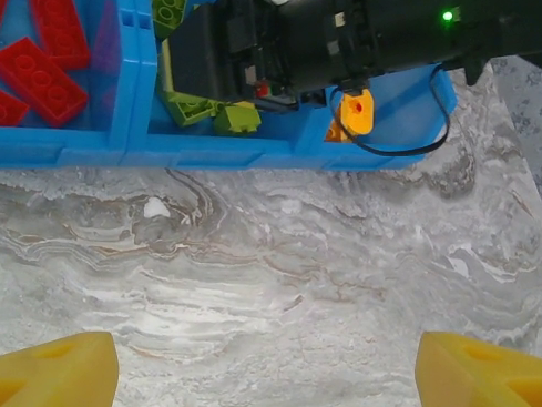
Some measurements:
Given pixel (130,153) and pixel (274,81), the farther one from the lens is pixel (130,153).
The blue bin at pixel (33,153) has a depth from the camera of 28.0 cm.
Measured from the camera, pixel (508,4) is 18.2 cm away.
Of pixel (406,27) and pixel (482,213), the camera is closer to pixel (406,27).
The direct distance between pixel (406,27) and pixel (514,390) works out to 19.7 cm.
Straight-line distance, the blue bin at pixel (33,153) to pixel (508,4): 27.9 cm.
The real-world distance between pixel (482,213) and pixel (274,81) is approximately 42.8 cm.
